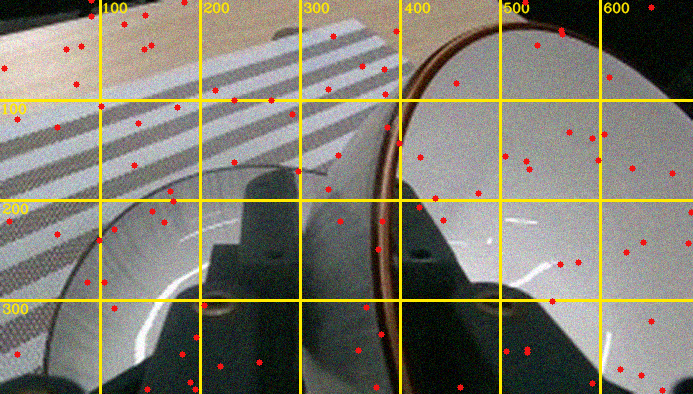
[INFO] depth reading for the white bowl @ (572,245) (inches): 6.9
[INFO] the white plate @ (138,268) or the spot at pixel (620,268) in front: spot at pixel (620,268)
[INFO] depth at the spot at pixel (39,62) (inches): 11.5
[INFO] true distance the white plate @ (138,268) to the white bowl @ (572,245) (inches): 6.2
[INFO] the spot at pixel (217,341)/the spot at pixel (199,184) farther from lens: spot at pixel (199,184)
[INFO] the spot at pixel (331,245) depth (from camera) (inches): 3.4
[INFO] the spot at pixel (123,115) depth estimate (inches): 11.3
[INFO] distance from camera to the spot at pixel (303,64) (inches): 14.7
